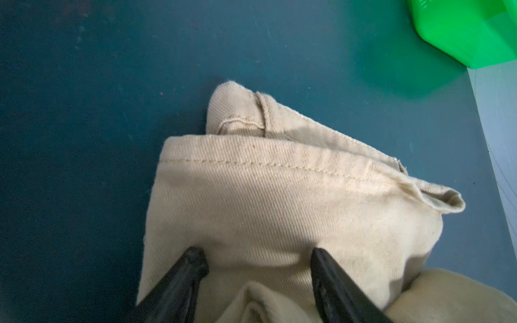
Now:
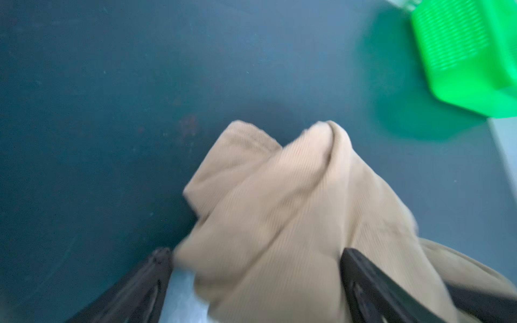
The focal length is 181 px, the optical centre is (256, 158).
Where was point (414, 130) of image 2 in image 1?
[401, 71]
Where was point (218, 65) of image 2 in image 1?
out of view
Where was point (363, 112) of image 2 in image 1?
[347, 40]
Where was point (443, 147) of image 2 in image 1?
[429, 95]
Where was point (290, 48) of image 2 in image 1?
out of view
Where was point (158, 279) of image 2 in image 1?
on the gripper
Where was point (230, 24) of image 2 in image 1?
out of view
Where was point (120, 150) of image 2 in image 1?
out of view
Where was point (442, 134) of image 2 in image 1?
[428, 81]
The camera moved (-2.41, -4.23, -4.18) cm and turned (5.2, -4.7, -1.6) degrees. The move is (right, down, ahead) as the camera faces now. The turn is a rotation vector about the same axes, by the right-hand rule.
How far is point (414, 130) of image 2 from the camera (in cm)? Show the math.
Match in image 1: (401, 71)
Lens distortion: small, but non-square pixels can throw off triangulation
Depth by eye: about 28.0 cm
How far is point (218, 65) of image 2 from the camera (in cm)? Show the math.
Match in image 1: out of view, so can't triangulate
Depth by eye: about 16.6 cm
